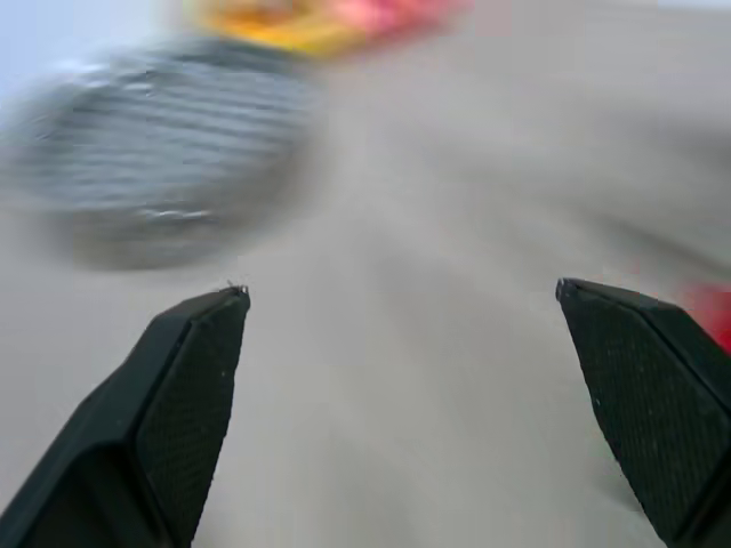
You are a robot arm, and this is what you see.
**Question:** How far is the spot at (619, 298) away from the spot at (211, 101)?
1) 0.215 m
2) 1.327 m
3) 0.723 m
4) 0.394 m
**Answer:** 4

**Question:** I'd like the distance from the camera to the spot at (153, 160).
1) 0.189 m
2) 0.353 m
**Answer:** 2

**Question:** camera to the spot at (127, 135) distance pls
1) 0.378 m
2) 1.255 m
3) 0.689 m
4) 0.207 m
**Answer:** 1

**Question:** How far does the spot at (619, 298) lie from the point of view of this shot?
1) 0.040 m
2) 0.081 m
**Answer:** 2

